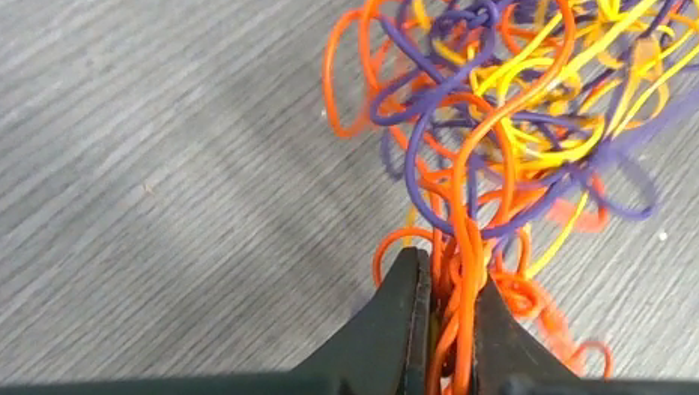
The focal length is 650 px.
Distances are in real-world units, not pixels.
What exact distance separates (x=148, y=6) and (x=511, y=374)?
0.158 metres

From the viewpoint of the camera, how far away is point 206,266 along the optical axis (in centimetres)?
19.5

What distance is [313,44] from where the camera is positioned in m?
0.210

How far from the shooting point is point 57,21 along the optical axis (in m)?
0.188

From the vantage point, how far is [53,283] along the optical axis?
7.20 inches

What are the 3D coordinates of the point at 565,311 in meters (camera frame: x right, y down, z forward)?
(0.080, 0.042, 0.231)

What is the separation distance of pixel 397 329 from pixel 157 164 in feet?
0.379

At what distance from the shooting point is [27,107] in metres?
0.185

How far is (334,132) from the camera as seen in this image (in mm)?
209

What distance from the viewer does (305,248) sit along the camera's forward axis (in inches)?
8.01

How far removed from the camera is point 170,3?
0.649 ft

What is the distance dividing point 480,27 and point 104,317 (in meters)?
0.125

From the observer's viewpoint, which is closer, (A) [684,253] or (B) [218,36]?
(B) [218,36]

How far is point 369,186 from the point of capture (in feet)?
0.694

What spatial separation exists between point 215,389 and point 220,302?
0.535 ft

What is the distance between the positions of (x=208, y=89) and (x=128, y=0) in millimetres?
32

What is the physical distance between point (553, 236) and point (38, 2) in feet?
0.576

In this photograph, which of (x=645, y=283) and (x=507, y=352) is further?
(x=645, y=283)

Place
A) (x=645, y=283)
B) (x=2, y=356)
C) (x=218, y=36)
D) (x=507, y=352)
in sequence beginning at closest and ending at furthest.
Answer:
1. (x=507, y=352)
2. (x=2, y=356)
3. (x=218, y=36)
4. (x=645, y=283)

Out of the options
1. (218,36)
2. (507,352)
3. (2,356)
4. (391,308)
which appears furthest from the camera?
(218,36)

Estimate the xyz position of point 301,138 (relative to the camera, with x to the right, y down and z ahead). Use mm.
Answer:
(-14, -18, 206)

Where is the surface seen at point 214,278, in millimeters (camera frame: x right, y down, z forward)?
(-37, 23, 195)

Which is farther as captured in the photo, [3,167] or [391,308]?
[3,167]
